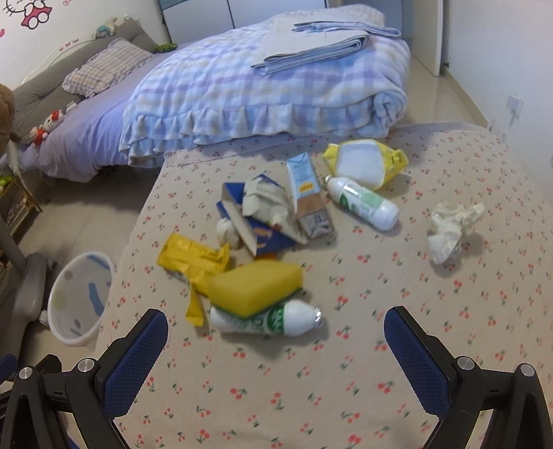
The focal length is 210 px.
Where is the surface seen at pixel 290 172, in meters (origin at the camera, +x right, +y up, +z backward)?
(0.021, 0.082, -0.341)

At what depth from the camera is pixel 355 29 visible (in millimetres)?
320

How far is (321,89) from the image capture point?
14.20 inches

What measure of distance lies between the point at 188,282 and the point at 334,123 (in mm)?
349

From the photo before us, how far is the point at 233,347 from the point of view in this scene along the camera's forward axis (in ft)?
0.826

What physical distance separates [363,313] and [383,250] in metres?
0.089

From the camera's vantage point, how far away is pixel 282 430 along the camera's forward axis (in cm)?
18.6

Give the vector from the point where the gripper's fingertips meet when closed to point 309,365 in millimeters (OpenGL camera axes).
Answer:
(34, -107, -97)

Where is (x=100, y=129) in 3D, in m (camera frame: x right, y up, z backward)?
(-0.618, 0.351, -0.640)

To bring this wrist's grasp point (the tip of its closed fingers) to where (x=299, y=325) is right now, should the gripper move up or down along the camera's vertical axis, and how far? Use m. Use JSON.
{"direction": "down", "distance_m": 0.061}

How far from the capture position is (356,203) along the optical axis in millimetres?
315

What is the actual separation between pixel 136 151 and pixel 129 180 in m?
0.797

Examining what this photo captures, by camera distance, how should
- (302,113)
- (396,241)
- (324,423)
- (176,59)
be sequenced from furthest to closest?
(176,59) > (302,113) > (396,241) > (324,423)

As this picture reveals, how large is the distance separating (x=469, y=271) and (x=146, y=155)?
68.6 cm

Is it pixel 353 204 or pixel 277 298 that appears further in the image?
pixel 353 204

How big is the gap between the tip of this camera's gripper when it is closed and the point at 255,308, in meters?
0.107

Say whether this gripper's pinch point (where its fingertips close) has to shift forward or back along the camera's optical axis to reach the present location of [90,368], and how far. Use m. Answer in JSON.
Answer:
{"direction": "back", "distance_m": 0.073}

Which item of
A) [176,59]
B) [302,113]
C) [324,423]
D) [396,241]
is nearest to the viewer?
[324,423]

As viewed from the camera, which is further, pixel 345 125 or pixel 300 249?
pixel 345 125

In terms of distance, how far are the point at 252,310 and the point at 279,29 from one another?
564 millimetres

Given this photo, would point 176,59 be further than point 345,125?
Yes

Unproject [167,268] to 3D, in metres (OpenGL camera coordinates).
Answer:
(-0.158, -0.056, -0.328)

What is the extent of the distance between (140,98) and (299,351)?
612 mm

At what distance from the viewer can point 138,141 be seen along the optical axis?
1.637 ft

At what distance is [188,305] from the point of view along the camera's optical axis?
0.950 feet

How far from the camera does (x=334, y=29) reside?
335 mm

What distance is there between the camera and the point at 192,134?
461 millimetres
